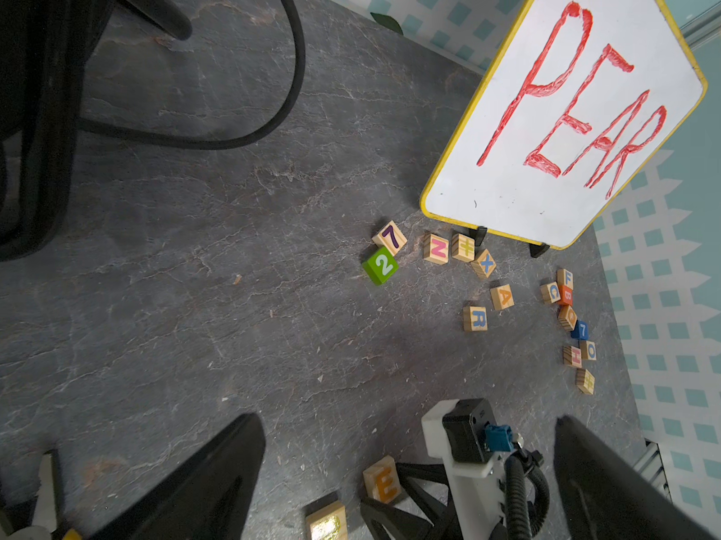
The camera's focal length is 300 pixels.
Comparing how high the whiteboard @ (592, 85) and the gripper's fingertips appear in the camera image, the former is higher.
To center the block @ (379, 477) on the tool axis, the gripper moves 2.4 centimeters to the left and 20.7 centimeters down.
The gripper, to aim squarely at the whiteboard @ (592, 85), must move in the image up.
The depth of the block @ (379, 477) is 28.2 centimeters.
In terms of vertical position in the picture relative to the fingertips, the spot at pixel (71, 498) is further down.
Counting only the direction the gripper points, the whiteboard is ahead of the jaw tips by 31.7 centimeters.
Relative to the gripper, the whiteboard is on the right.
